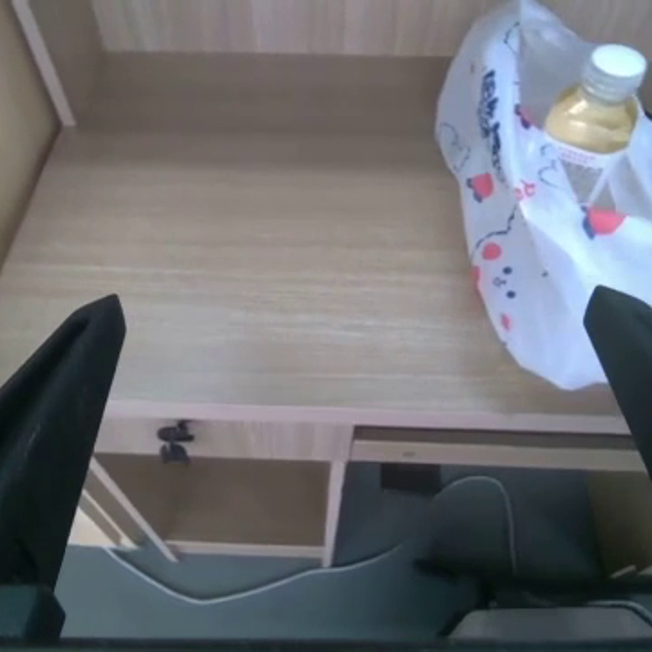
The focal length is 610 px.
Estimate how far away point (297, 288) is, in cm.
50.1
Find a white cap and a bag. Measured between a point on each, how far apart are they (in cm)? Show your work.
White cap: pixel (616, 66), depth ≈ 39.2 cm
Bag: pixel (553, 247), depth ≈ 37.8 cm
Offset in the image plane ≈ 13.0 cm
Depth offset = 39.2 - 37.8 = 1.4 cm
Total distance = √(offset in the image plane² + depth offset²) = √(13.0² + 1.4²) = 13.1 cm
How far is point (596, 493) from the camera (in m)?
1.06
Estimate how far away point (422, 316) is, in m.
0.49
